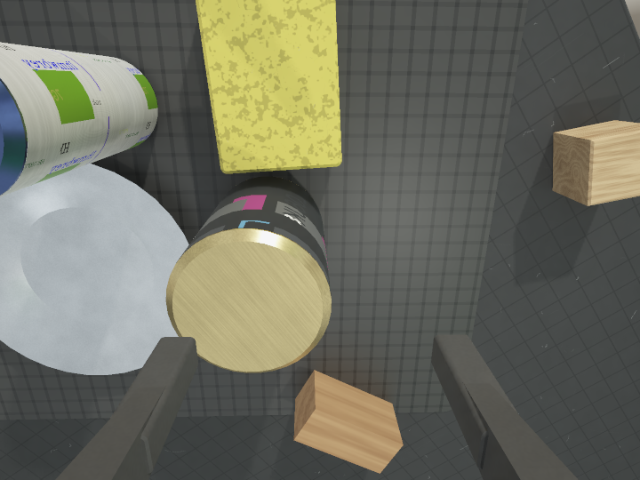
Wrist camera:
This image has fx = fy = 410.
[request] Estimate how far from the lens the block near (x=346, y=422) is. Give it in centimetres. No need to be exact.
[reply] 29 centimetres
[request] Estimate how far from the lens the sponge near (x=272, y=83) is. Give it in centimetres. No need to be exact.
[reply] 21 centimetres
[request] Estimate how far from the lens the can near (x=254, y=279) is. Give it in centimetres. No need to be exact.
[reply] 17 centimetres
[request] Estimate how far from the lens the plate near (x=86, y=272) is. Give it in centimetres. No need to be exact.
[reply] 29 centimetres
